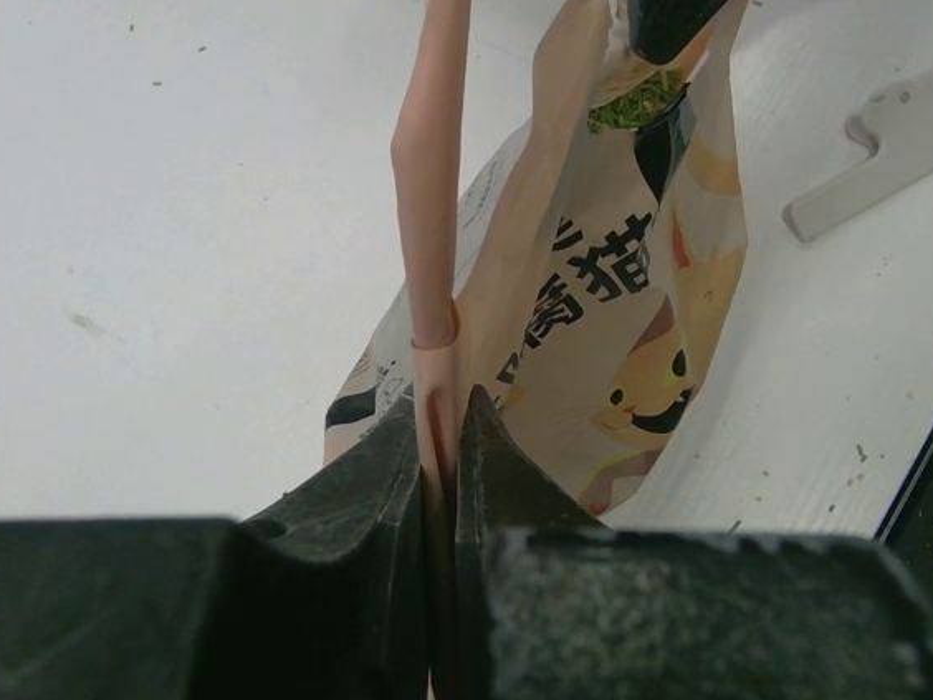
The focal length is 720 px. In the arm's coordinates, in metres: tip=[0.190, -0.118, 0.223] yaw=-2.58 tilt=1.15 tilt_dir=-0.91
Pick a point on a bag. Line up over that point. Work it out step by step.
Bag: pixel (601, 217)
Going straight down, the gripper lands at: (564, 454)
Error right in the picture ≈ 0.029 m
Error up in the picture ≈ 0.054 m
Picture right, in the arm's axes = (cos(yaw), sin(yaw)) = (cos(-2.58), sin(-2.58)) = (-0.846, -0.533)
Picture up, in the arm's axes = (-sin(yaw), cos(yaw)) = (0.533, -0.846)
Move = error right * picture right + error up * picture up = 0.029 * (-0.846, -0.533) + 0.054 * (0.533, -0.846) = (0.004, -0.061) m
Goal = tip + move = (0.190, -0.118) + (0.004, -0.061) = (0.194, -0.179) m
Distance to move = sqrt(0.004^2 + (-0.061)^2) = 0.061 m
Lined up before the move (within 0.02 m)? 0.061 >= 0.02, so no
